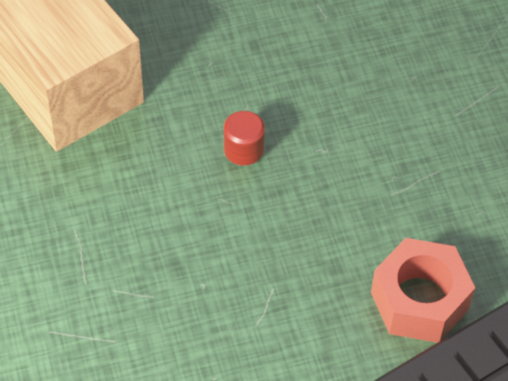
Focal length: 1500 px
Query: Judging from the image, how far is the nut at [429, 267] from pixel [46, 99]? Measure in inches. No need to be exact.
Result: 7 inches
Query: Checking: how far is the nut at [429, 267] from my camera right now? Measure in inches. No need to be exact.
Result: 27 inches
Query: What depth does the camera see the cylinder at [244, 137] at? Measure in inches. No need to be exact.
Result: 28 inches
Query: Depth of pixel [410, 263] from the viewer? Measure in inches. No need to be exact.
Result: 26 inches
